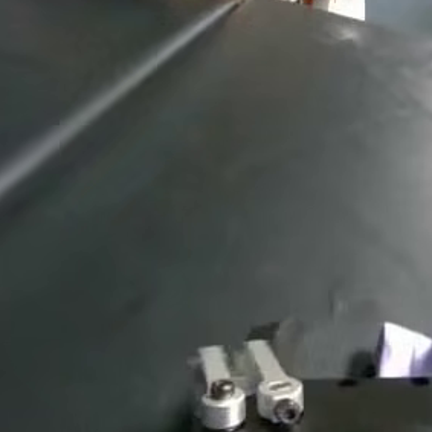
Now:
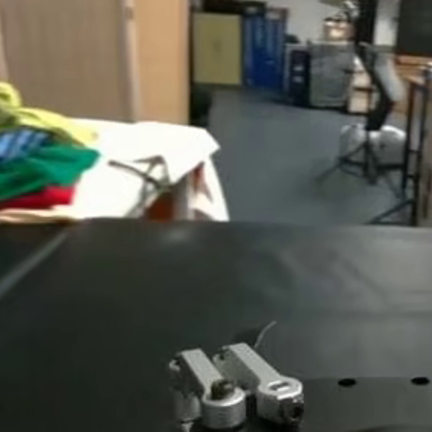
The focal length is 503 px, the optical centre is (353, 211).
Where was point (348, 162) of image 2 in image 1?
out of view
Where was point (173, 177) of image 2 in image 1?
out of view
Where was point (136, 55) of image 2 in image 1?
out of view
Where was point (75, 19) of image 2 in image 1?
out of view
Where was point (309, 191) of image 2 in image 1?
out of view
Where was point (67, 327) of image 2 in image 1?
[243, 109]
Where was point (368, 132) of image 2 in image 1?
out of view
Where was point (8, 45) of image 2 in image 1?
out of view
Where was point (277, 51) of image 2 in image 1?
out of view
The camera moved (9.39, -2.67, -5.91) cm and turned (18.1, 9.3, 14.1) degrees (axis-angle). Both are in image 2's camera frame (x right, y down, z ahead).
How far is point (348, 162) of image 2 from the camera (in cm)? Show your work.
In image 1: out of view, so can't triangulate
Depth by eye ≈ 390.4 cm
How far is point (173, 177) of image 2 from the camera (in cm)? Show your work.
In image 1: out of view, so can't triangulate
Depth by eye ≈ 89.8 cm
